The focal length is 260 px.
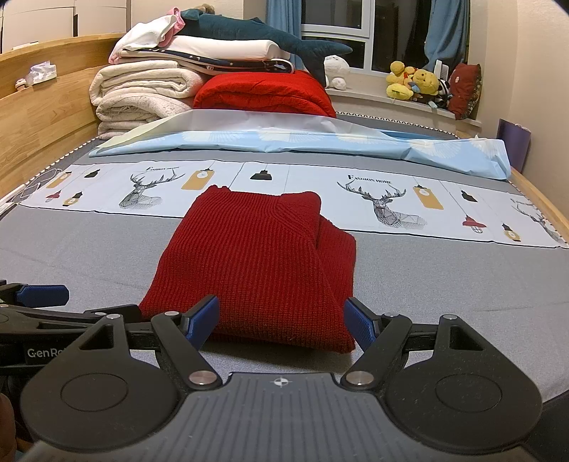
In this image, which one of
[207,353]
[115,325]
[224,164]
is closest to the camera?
[115,325]

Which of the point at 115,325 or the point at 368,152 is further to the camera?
the point at 368,152

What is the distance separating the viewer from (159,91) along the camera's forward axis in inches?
37.69

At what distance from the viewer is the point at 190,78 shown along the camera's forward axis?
95.0cm

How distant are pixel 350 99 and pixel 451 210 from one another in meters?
1.031

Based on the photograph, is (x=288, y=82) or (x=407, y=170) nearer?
(x=407, y=170)

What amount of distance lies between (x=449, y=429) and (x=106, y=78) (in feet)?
5.019

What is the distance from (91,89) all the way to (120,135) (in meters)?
0.356

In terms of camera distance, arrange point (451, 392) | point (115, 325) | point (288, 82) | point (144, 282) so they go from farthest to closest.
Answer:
point (288, 82), point (144, 282), point (115, 325), point (451, 392)

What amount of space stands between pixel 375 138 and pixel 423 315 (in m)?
0.804

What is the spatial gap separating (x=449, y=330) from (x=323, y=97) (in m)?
1.084

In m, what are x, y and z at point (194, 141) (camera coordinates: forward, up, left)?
(0.902, 0.363, 0.324)

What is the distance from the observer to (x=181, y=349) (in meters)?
0.069

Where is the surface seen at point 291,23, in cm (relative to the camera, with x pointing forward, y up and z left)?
(155.0, 166.1, -7.4)

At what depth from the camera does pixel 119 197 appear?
0.620m

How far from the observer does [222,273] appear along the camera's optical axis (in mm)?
298

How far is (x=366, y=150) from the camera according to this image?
85.7 cm

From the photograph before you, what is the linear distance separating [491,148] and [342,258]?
3.275ft

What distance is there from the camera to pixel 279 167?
2.508ft

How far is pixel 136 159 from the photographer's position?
0.839 metres

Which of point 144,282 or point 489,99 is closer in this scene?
point 144,282

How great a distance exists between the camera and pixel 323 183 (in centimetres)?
68.1

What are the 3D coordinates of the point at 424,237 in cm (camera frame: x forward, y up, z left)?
(50.3, 0.4, -30.0)
